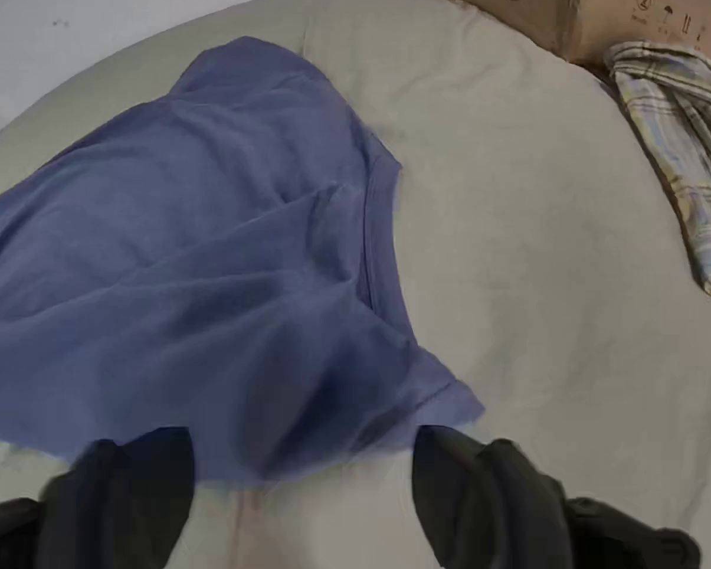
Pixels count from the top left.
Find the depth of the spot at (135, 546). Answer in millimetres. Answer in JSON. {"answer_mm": 55}
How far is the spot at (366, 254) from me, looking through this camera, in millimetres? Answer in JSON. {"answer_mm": 191}
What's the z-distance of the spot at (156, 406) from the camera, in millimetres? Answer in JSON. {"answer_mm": 165}
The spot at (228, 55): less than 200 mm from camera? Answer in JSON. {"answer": false}
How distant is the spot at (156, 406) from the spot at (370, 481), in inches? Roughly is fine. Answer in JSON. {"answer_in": 5}
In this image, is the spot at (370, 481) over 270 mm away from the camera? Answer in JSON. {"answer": false}
